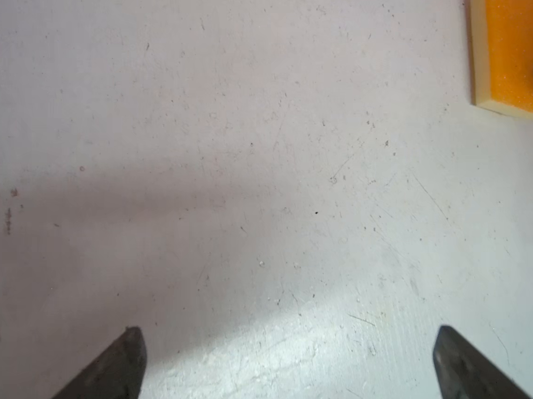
[request] Relative to the gripper, is the orange-and-pale-yellow foam sponge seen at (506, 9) on the left side?
[reply] no
[request] Along the gripper's pointing axis, does a displacement of 11 cm bring the fingertips beyond the plane level with the orange-and-pale-yellow foam sponge?
[reply] no
